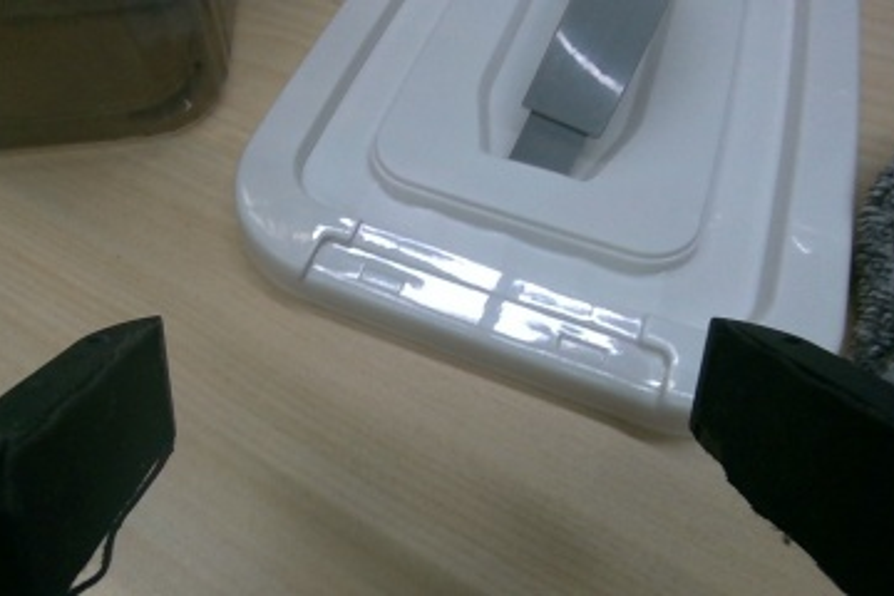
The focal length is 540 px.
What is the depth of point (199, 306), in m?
0.15
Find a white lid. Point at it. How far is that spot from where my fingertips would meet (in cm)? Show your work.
Where the fingertips would meet: pixel (426, 339), depth ≈ 11.2 cm
White lid: pixel (604, 212), depth ≈ 14.9 cm
Forward = object depth - fingertip depth = 14.9 - 11.2 = 3.7 cm
Right of the fingertips ≈ 5.2 cm
Down from the fingertips ≈ -3.2 cm
Distance = √(forward² + right² + down²) = √(3.7² + 5.2² + (-3.2)²) = 7.1 cm
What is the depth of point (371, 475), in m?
0.13
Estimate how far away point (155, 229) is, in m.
0.17
